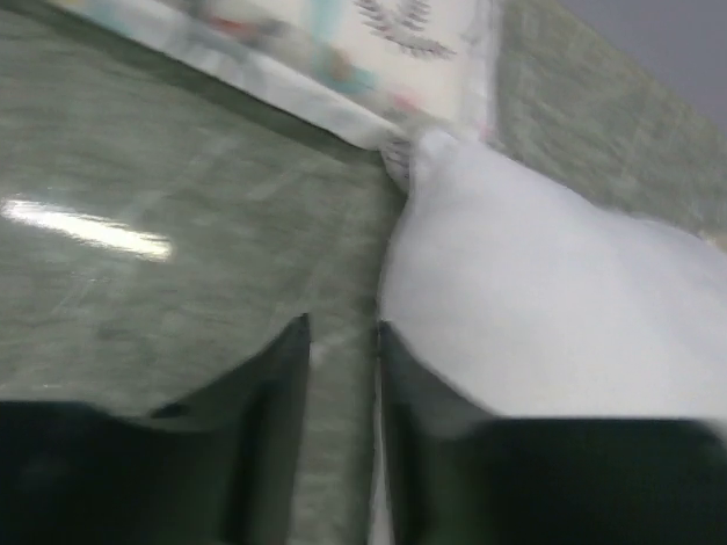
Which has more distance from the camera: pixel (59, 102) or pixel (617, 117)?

pixel (617, 117)

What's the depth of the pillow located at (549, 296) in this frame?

roughly 27.0 centimetres

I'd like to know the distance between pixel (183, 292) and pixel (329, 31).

roughly 20.0 centimetres

